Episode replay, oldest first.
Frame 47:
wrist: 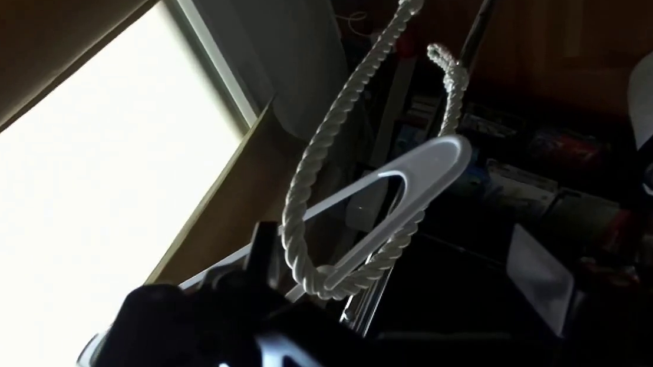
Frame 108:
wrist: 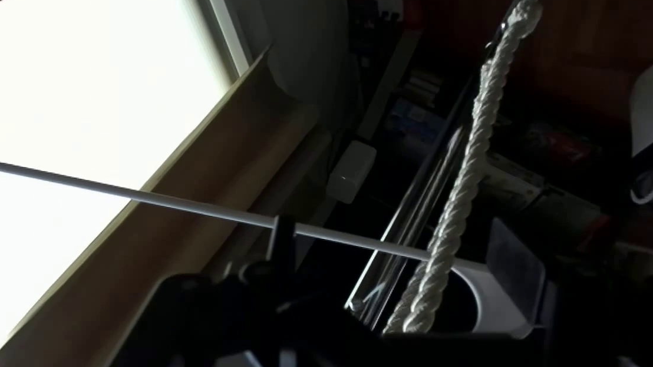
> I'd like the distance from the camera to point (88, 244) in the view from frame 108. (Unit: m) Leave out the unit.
0.88
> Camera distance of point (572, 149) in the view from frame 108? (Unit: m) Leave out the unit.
1.68
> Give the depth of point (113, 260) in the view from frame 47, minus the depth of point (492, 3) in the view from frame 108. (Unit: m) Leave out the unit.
-0.56
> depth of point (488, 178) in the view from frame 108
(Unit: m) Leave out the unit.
1.62
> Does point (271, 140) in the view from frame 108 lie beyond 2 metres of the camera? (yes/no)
No
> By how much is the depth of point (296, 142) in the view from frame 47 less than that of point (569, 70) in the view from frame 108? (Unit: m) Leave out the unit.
0.22
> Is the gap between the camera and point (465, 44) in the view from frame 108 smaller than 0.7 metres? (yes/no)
No
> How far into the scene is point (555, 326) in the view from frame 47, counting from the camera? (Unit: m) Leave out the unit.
0.13
